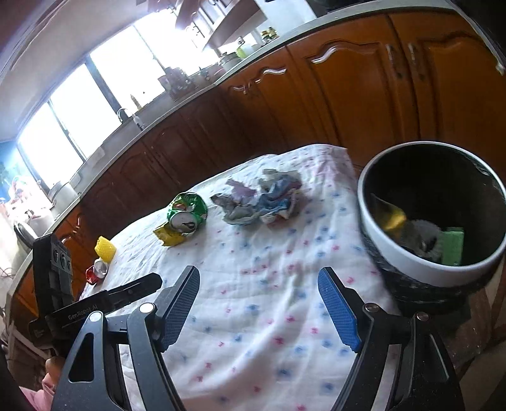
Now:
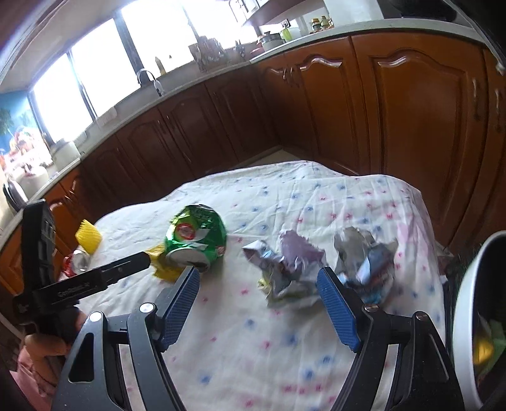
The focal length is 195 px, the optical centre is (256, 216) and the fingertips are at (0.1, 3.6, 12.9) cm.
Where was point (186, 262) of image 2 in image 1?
[182, 225]
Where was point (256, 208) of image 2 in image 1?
[224, 188]
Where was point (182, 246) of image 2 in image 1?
[178, 212]
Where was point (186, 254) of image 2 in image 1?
[181, 216]
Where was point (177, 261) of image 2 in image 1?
[176, 226]
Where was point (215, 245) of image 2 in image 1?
[200, 213]
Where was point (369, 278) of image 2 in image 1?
[279, 193]
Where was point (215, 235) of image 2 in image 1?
[199, 208]
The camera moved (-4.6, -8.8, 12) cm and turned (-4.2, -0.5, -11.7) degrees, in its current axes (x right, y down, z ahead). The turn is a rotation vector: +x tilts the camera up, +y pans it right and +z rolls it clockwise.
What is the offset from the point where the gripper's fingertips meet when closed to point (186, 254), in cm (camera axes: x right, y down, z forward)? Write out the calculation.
Same point in image 1: (181, 216)
Lens distortion: small
Without the rotation = (181, 216) rotated by (4.2, 0.5, 11.7) degrees = (186, 187)
Disparity in y = 187 - 254 = -67 px
Pixels from centre = 187 - 216 = -29 px
Depth = (focal length · move down - pixels from centre · move ahead) / disparity = (195 · (-8.8) - (-29) · 12) / (-67) = (-1716 - (-348)) / (-67) = -1368 / (-67) = 20.4 cm
Right of the camera ≈ -7.8 cm
Down from the camera ≈ 4.2 cm
From the fingertips = (right, down, depth) - fingertips = (-7.8, 4.2, 20.4) - (0.1, 3.6, 12.9) = (-7.9, 0.6, 7.5) cm
If I closed now, would that point be between the fingertips? no
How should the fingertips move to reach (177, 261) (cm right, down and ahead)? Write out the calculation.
Same point in image 1: (176, 226)
Lens distortion: too large to triangulate
Depth by eye ≈ 20.2 cm
Right of the camera ≈ -8.9 cm
Down from the camera ≈ 5.0 cm
From the fingertips = (right, down, depth) - fingertips = (-8.9, 5.0, 20.2) - (0.1, 3.6, 12.9) = (-9.0, 1.4, 7.3) cm
If I closed now, would that point be between the fingertips? no
